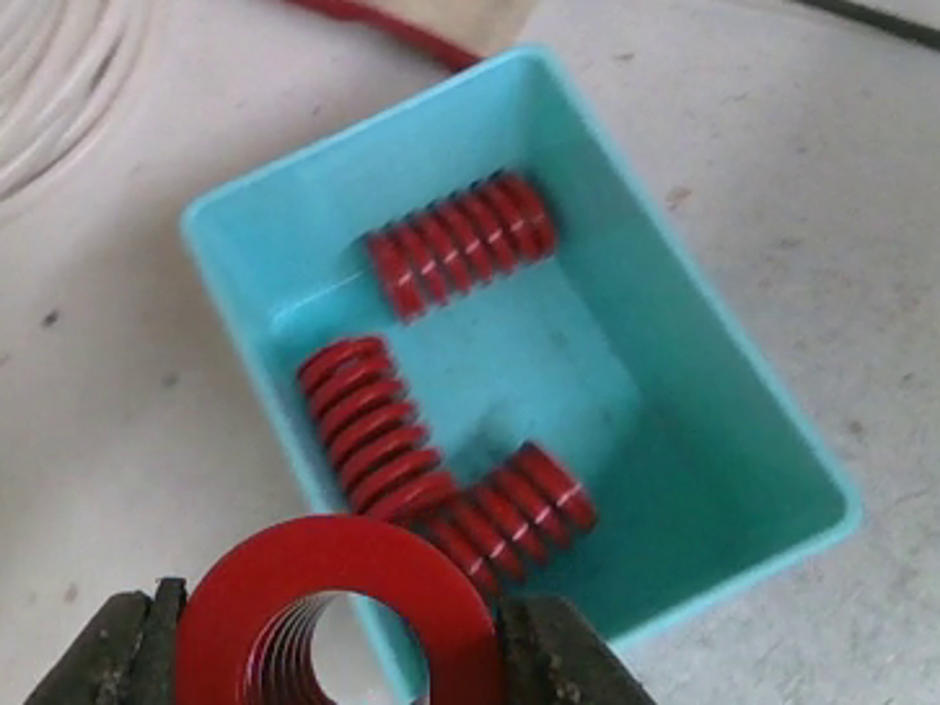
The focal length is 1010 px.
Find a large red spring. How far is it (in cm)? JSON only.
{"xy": [485, 231], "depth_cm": 29.7}
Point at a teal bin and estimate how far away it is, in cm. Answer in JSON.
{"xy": [604, 356], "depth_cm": 30.6}
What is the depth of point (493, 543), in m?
0.259
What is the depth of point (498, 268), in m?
0.307
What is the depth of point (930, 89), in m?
0.329
